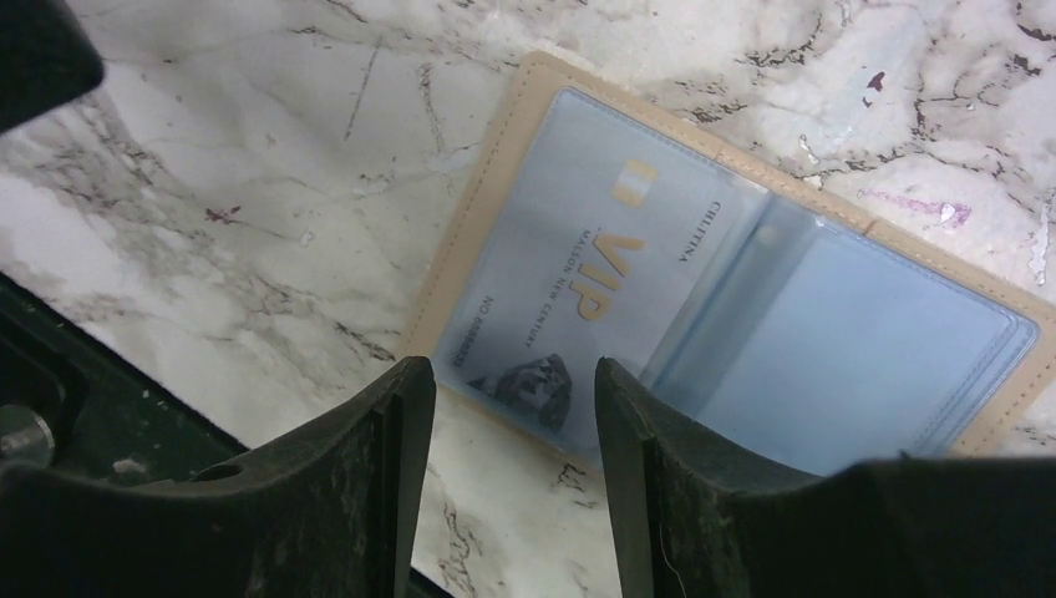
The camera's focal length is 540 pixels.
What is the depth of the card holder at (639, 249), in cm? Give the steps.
Actual size ≈ 15.1 cm
Opposite edges: (460, 207), (949, 451)
Size in pixels = √((949 - 460)² + (451 - 207)²) = 546 px
Distance from the camera = focal length · actual size / size in pixels = 540 · 15.1 / 546 = 14.9 cm
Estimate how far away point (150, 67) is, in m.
0.177
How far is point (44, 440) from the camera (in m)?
0.219
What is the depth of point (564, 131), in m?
0.149
